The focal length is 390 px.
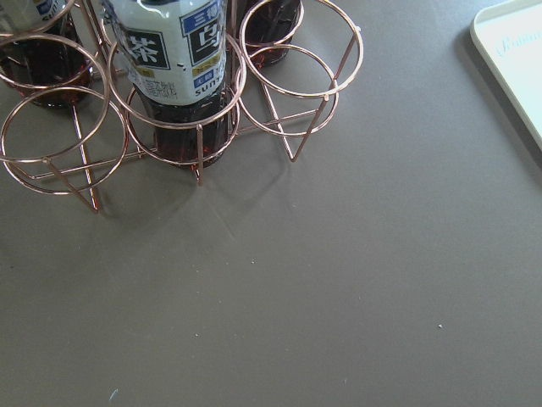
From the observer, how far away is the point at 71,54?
11.58 inches

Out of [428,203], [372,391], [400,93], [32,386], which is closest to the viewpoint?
[32,386]

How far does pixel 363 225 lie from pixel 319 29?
0.711ft

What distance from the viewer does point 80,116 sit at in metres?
0.353

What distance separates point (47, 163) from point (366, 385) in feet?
0.951

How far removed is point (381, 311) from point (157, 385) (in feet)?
0.641

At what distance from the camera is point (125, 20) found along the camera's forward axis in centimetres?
19.3

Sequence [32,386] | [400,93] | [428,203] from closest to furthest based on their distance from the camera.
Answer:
1. [32,386]
2. [428,203]
3. [400,93]

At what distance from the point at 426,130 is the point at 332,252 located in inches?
6.63

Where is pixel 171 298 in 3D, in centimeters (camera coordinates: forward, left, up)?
(32.3, 8.2, -7.6)

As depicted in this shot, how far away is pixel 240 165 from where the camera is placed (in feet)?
1.198

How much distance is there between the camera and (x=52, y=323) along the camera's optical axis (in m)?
0.304

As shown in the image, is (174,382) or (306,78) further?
(306,78)

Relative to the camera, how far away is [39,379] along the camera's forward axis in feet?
0.958

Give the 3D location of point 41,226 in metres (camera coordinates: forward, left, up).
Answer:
(0.322, 0.189, -0.017)

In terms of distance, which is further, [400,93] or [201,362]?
[400,93]

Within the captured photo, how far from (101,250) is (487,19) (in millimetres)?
487

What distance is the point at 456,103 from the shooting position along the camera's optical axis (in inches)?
16.69

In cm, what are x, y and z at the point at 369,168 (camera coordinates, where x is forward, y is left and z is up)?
(38.6, -9.6, 3.7)

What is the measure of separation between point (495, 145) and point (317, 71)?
0.205m

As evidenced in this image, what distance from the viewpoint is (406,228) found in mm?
374

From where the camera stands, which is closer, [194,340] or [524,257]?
[194,340]

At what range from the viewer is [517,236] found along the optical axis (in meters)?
0.391
